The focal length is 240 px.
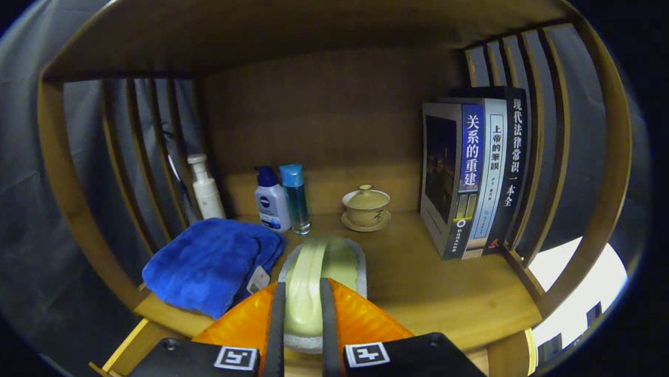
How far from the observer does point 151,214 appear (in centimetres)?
29.5

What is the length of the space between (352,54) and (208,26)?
273 millimetres

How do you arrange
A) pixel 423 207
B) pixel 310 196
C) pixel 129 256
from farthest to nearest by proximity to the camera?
pixel 129 256 > pixel 310 196 > pixel 423 207

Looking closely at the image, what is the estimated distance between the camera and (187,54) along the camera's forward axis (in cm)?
25.3

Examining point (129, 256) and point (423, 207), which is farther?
point (129, 256)

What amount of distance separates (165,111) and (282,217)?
1.016 feet

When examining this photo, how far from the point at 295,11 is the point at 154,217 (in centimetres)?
38.7

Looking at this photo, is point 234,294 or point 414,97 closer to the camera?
point 234,294

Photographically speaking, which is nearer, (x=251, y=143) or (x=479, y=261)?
(x=479, y=261)

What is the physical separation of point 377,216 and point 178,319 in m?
0.361

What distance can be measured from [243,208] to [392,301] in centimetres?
40.4

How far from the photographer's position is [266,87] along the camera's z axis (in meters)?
0.415

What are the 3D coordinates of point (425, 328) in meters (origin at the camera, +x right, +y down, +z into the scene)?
(0.109, 0.177, 0.214)

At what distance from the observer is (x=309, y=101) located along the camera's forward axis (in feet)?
1.385

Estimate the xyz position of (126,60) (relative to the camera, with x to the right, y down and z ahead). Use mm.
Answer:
(-263, -197, 180)

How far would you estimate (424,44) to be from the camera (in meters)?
0.348

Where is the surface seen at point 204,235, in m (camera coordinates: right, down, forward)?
(-0.193, 0.083, 0.319)

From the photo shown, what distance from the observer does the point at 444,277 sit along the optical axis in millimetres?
291

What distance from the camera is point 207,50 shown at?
26.1 centimetres

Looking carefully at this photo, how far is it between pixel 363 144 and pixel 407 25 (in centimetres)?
26.3

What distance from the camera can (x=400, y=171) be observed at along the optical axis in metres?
0.464

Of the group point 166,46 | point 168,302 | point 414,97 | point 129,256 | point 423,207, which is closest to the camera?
point 166,46

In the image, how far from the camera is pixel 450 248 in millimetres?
316
